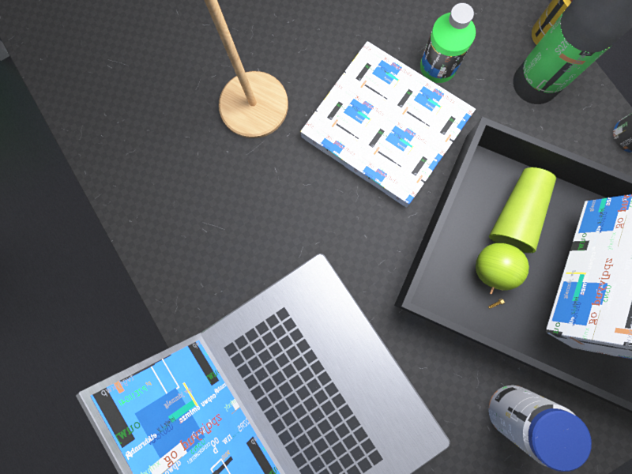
The jar at (540, 428) is at a depth of twenty inches.
Point (152, 351) and the laptop at (270, 393) sit about thirty-eight inches from each other.
Looking at point (102, 413) and the cup at (524, 211), the one further back is the cup at (524, 211).
For point (31, 365) versus the bottle at (448, 44), the deeper object is point (31, 365).
From where the picture was taken, the laptop at (270, 393) is about twenty-five inches away.
The picture puts point (574, 212) at a depth of twenty-seven inches.
